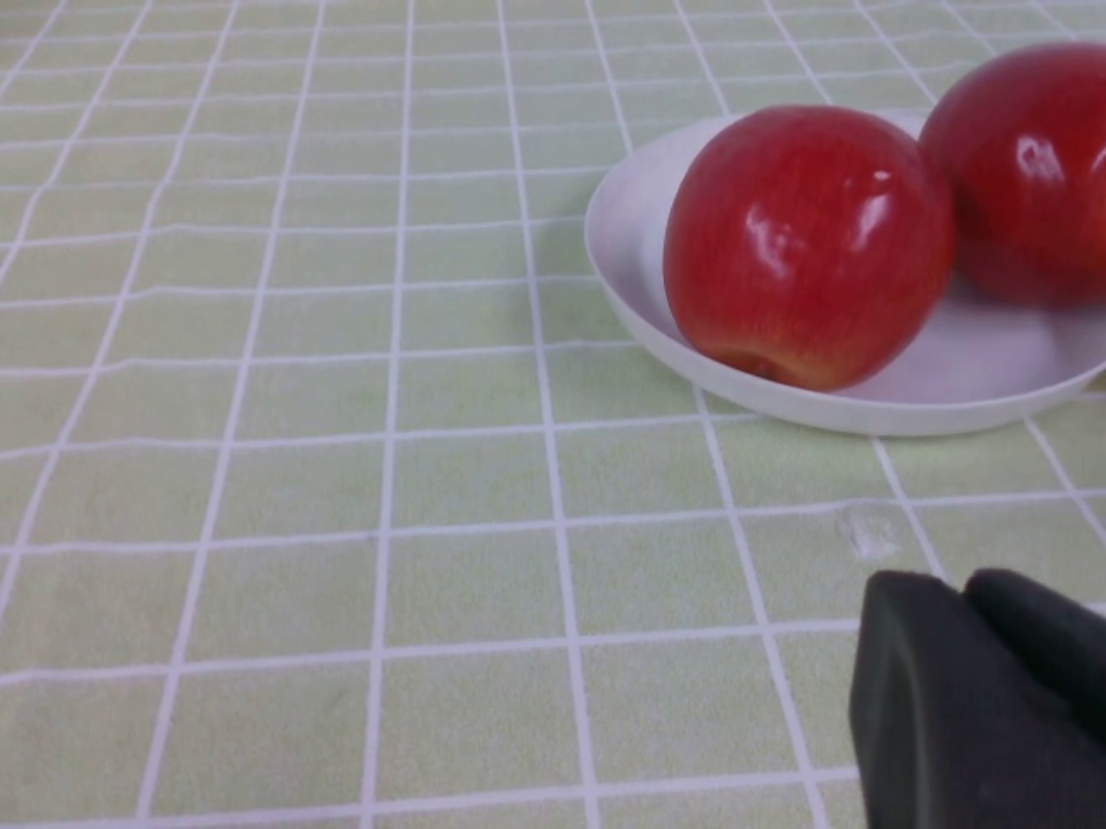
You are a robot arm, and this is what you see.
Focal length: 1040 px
Was the camera aimed too far left to have the apple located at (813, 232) centred? -> Yes
Sorting the image centre and the apple by x ascending, which comes first, the centre or the object? -> The centre
